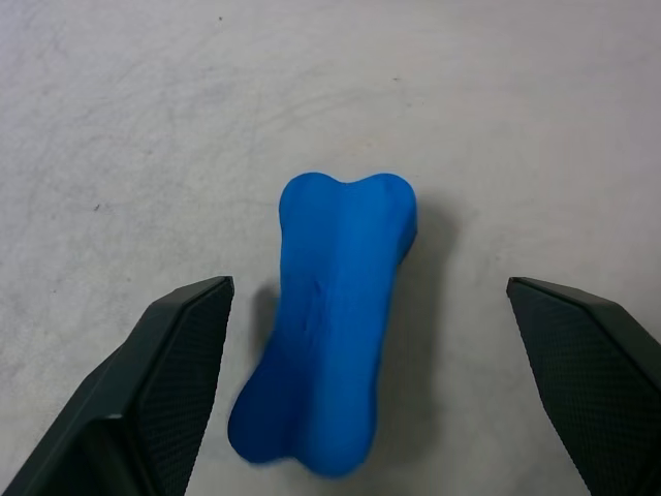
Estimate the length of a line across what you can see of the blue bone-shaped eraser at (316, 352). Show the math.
True size ≈ 6.8 cm
Edge pixels: (295, 458), (352, 181)
Size in the image = sqrt((352 - 295)^2 + (458 - 181)^2) = 283 px
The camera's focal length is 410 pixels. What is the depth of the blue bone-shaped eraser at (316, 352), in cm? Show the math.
Depth = focal length * true size / size in the image = 410 * 6.8 / 283 = 9.9 cm
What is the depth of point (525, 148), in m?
0.128
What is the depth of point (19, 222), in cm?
14.1
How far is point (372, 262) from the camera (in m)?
0.099
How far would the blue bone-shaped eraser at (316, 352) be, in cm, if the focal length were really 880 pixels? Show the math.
Depth = focal length * true size / size in the image = 880 * 6.8 / 283 = 21.1 cm
